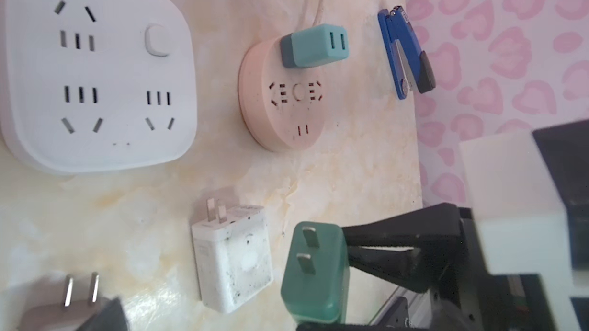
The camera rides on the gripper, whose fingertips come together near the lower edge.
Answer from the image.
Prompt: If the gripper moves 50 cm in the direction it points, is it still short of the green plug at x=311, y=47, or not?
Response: Nope

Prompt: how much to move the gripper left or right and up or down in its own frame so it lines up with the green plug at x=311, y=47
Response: Right by 1.3 in; up by 1.2 in

